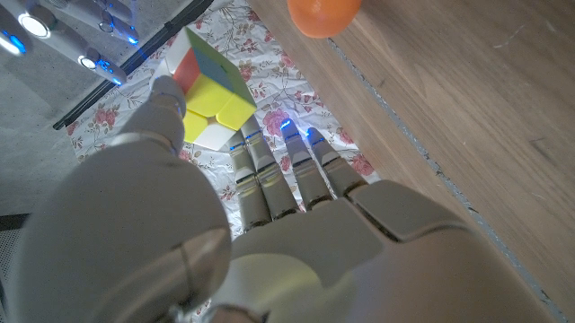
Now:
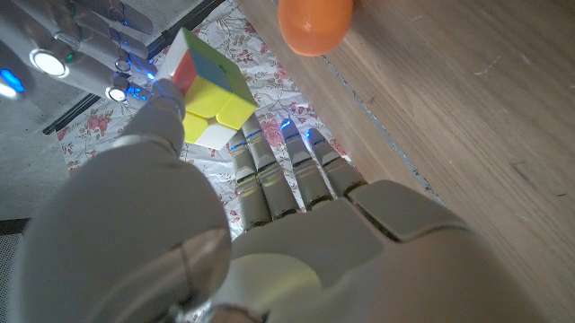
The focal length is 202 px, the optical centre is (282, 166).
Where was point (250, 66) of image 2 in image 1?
[254, 56]
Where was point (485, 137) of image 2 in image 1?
[503, 114]
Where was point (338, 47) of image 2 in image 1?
[346, 29]
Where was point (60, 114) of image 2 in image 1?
[69, 109]
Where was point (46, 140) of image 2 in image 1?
[56, 135]
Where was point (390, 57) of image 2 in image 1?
[402, 36]
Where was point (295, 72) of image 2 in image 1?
[300, 59]
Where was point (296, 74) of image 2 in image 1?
[302, 62]
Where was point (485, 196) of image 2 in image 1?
[500, 177]
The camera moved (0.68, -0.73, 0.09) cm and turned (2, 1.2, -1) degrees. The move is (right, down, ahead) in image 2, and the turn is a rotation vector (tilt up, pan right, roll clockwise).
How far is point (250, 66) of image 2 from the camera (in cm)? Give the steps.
Match in image 1: (254, 56)
Lens distortion: small, but non-square pixels can throw off triangulation
Depth ≈ 65.6 cm
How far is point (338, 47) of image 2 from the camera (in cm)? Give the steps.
Match in image 1: (346, 29)
Lens distortion: small, but non-square pixels can throw off triangulation
Depth ≈ 27.5 cm
